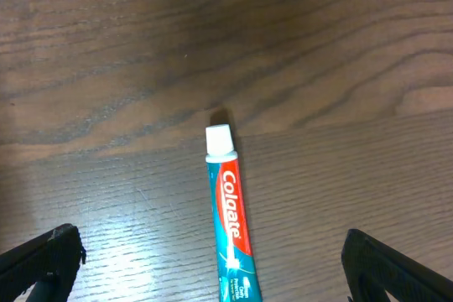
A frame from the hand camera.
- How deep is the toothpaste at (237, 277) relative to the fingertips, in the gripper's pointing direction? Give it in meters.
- approx. 0.067m
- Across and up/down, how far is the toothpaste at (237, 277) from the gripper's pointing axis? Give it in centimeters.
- 2.1cm to the right, 9.2cm down
